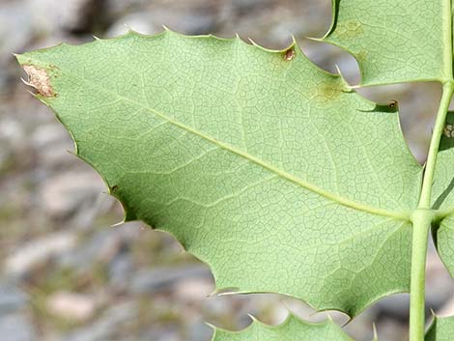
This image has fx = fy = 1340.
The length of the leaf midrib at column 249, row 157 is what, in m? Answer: 0.057 m.
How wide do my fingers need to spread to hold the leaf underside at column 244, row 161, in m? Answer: 0.031 m.
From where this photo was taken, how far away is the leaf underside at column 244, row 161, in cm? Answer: 18.4 cm.
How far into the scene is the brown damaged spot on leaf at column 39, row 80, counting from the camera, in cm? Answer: 17.8 cm.
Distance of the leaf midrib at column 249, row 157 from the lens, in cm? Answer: 18.4 cm.
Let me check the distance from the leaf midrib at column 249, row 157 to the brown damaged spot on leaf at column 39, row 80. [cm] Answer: 3.1 cm.
